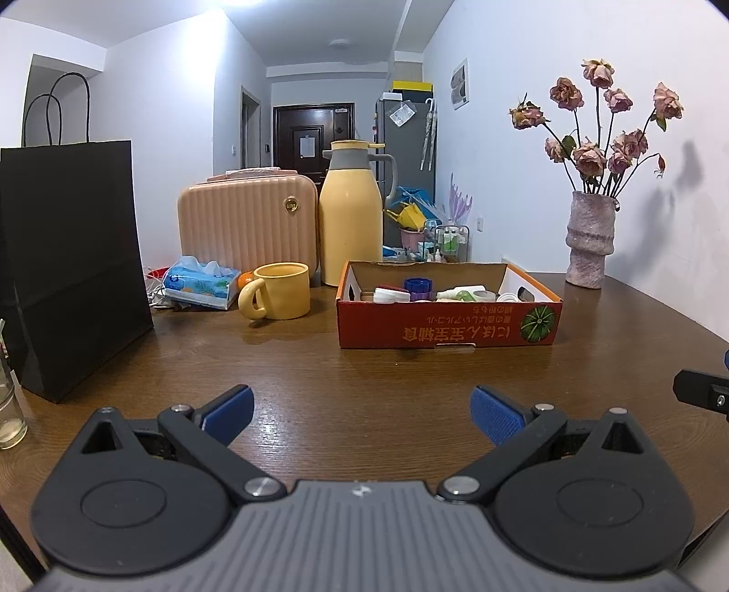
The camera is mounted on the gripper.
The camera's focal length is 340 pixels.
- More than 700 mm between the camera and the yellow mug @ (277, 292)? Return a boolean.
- false
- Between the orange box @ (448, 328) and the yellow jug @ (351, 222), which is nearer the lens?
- the orange box
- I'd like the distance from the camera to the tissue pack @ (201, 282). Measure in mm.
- 569 mm
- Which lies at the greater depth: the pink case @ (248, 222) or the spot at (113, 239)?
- the pink case @ (248, 222)
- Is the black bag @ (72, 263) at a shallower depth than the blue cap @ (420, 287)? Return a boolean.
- true
